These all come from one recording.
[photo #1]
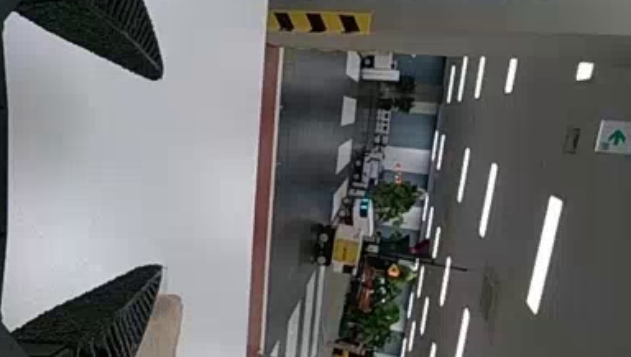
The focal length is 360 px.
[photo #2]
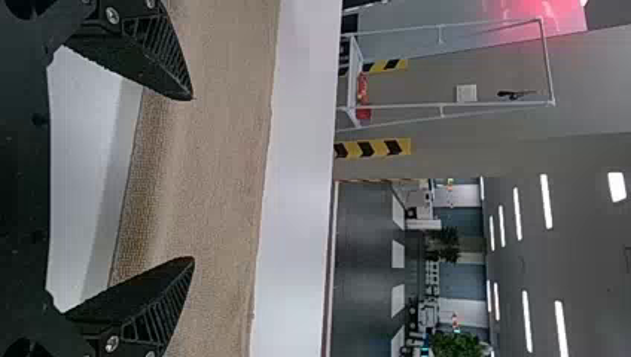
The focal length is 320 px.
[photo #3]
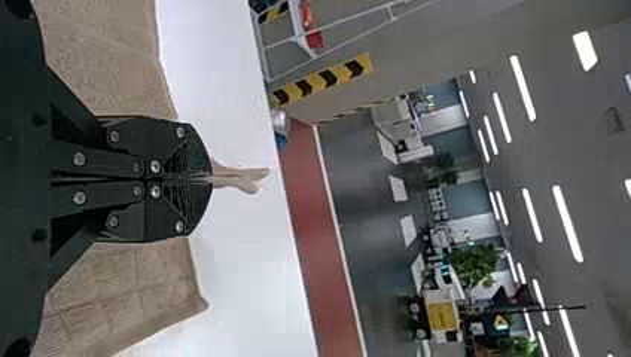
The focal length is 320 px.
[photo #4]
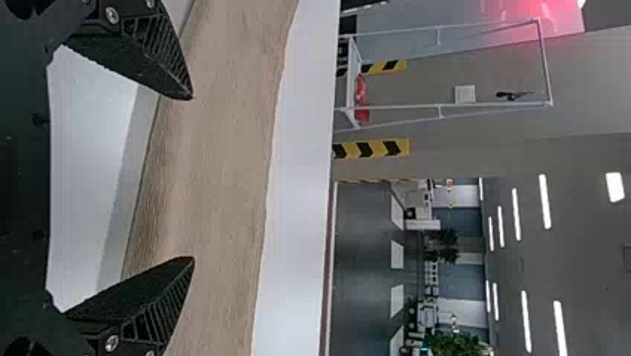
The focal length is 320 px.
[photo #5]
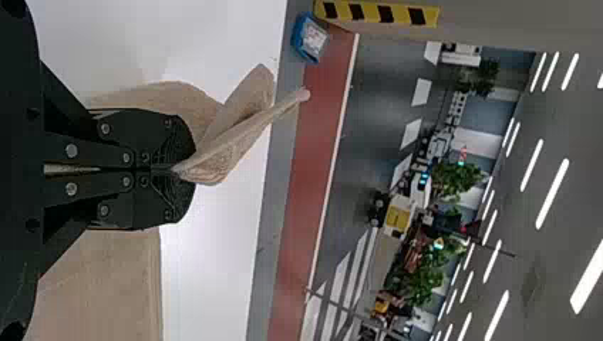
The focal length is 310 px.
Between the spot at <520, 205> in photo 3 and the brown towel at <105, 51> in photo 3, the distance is 31.5 ft.
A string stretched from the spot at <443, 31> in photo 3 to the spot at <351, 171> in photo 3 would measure 8.1 ft.
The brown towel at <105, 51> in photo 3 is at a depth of 0.9 ft.
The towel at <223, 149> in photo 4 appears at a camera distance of 1.0 ft.
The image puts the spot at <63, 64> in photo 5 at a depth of 0.9 ft.
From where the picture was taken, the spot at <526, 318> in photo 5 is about 14.7 ft away.
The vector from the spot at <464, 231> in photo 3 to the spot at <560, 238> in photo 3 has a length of 23.5 ft.
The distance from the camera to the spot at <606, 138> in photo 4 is 5.9 ft.
